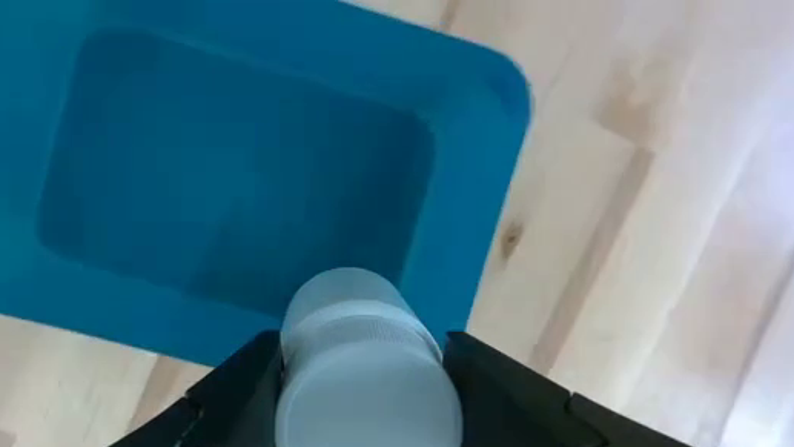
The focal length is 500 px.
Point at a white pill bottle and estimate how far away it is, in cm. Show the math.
Location: (364, 383)
Endpoints: (281, 391), (455, 391)
Apparent size = 455 - 281 = 174 px
Real size ≈ 3.2 cm
Depth = focal length × real size / apparent size = 500 × 3.2 / 174 = 9.2 cm
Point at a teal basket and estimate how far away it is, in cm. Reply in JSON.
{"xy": [206, 183], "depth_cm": 22.1}
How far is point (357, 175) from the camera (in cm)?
22.6
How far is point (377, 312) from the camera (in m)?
0.10
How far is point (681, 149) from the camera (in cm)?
23.9
